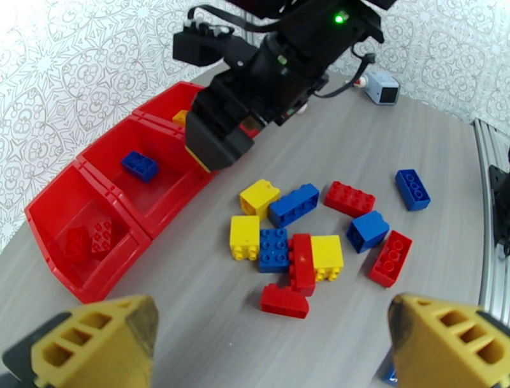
Operator: Suppose a toss meant for the blue lego at (x=367, y=231) hit the yellow brick at (x=257, y=197) instead. Did it go wide to the left or right of the target, as seen by the camera?
Robot: Left.
Operator: Seen from the camera, is the motion right or left when the hand shifts sideways from where the yellow brick at (x=257, y=197) is to where the blue lego at (x=367, y=231) is?
Robot: Right.
